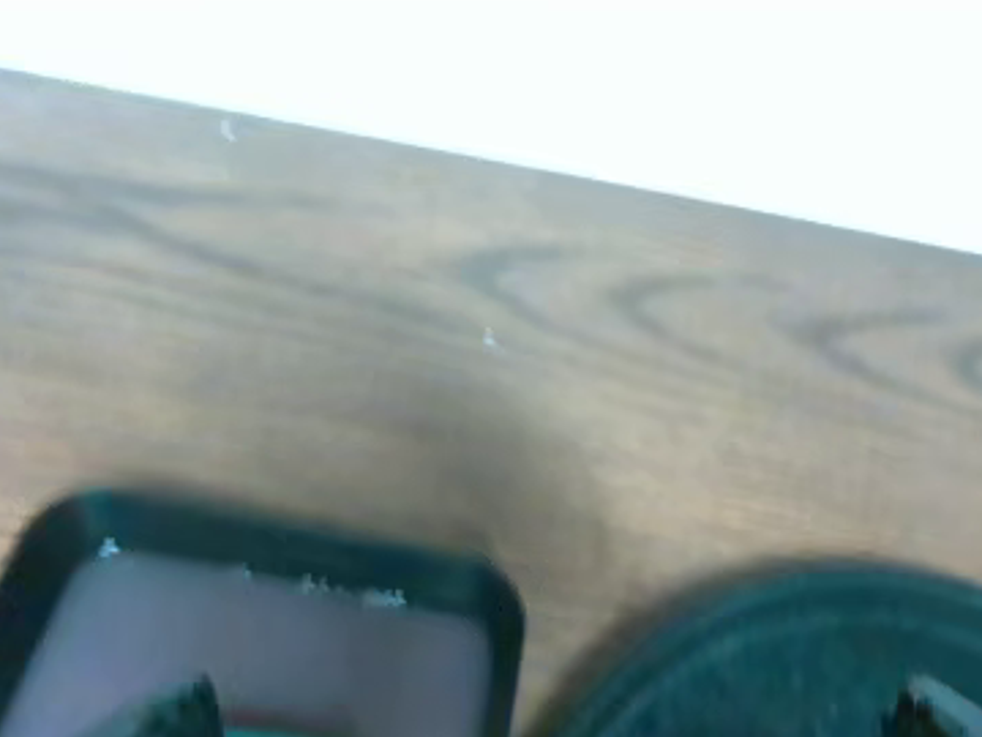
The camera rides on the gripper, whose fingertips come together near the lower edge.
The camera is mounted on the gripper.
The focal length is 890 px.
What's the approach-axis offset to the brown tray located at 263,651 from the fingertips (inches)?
around 7.9 in

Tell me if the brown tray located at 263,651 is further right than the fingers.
no

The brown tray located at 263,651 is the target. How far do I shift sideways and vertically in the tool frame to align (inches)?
left by 4.5 in, then down by 6.6 in

